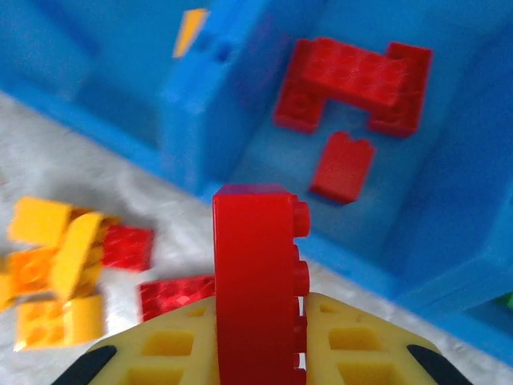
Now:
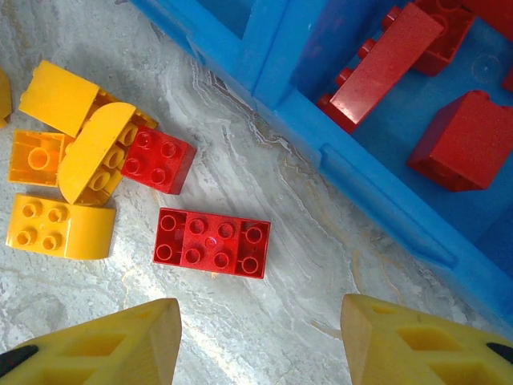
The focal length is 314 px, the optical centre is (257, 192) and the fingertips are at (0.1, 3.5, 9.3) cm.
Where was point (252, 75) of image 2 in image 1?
[176, 176]
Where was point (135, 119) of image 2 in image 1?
[102, 221]
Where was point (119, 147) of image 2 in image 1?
[95, 246]
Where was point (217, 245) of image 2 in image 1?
[186, 301]
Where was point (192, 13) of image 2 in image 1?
[123, 145]
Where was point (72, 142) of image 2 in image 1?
[56, 252]
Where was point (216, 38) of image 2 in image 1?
[144, 159]
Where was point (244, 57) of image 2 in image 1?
[167, 163]
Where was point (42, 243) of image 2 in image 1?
[48, 338]
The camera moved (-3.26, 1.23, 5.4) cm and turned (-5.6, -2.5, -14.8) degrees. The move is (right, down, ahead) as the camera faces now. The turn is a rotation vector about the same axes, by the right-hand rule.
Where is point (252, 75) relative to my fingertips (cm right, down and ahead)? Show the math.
Same point in image 1: (176, 176)
Lens distortion: small
Without the rotation = (176, 176) rotated by (5.6, 2.5, 14.8) degrees = (200, 127)
Disparity in x = 200 - 252 = -52 px
Pixels from centre = 200 - 257 = -57 px
Depth = (focal length * move right - pixels from centre * move ahead) / disparity = (314 * (-3.26) - (-57) * 5.4) / (-52) = (-1023.64 - (-307.8)) / (-52) = -715.84 / (-52) = 13.8 cm
Right of the camera = (x - centre x) * depth / focal length = (252 - 257) * 13.8 / 314 = -0.2 cm
Down from the camera = (y - centre y) * depth / focal length = (75 - 192) * 13.8 / 314 = -5.1 cm
Offset = (right, down, depth) - fingertips = (-0.2, -5.1, 13.8) - (0.1, 3.5, 9.3) = (-0.3, -8.6, 4.5) cm
Between the fingers? no
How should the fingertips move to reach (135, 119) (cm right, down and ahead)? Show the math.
Same point in image 1: (102, 221)
Lens distortion: small
Without the rotation = (102, 221) rotated by (5.6, 2.5, 14.8) degrees = (120, 152)
Disparity in y = 152 - 119 = 33 px
Pixels from centre = 152 - 192 = -40 px
Depth = (focal length * move down - pixels from centre * move ahead) / disparity = (314 * 1.23 - (-40) * 5.4) / 33 = (386.22 - (-216)) / 33 = 602.22 / 33 = 18.2 cm
Right of the camera = (x - centre x) * depth / focal length = (135 - 257) * 18.2 / 314 = -7.1 cm
Down from the camera = (y - centre y) * depth / focal length = (119 - 192) * 18.2 / 314 = -4.2 cm
Offset = (right, down, depth) - fingertips = (-7.1, -4.2, 18.2) - (0.1, 3.5, 9.3) = (-7.2, -7.7, 8.9) cm
Between the fingers? no
